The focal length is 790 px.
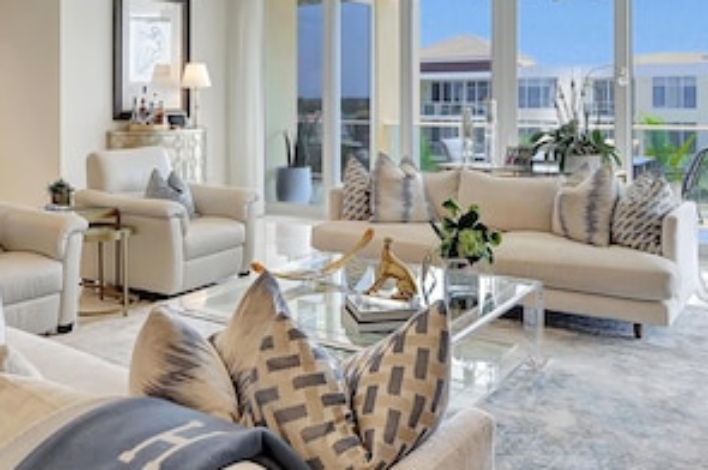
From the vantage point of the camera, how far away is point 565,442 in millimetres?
2915

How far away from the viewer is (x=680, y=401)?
3282 mm

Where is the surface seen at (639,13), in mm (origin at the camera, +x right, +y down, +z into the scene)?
(2324, -1816, 6263)

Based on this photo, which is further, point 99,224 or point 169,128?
point 169,128

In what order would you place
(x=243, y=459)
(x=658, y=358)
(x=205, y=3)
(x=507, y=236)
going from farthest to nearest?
(x=205, y=3) → (x=507, y=236) → (x=658, y=358) → (x=243, y=459)

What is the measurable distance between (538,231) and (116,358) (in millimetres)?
2535

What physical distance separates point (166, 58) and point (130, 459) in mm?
6994

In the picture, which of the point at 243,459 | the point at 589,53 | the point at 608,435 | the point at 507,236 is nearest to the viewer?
the point at 243,459

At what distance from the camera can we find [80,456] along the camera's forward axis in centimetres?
112

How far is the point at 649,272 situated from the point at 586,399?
0.92 meters

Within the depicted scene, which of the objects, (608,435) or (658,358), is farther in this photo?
(658,358)

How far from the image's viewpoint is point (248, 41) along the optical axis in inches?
319

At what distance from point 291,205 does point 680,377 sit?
5392 mm

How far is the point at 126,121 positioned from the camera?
720cm

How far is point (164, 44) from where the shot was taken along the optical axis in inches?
297

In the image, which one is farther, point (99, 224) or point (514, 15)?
point (514, 15)

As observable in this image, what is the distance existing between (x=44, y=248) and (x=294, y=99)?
184 inches

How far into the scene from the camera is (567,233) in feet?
14.9

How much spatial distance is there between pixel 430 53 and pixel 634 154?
213 centimetres

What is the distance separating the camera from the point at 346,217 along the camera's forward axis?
17.0 ft

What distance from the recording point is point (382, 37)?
776 cm

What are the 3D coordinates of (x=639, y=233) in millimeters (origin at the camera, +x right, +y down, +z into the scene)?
(1520, -22, 4249)

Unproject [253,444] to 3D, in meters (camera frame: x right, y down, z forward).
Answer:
(-0.14, 0.29, 1.17)
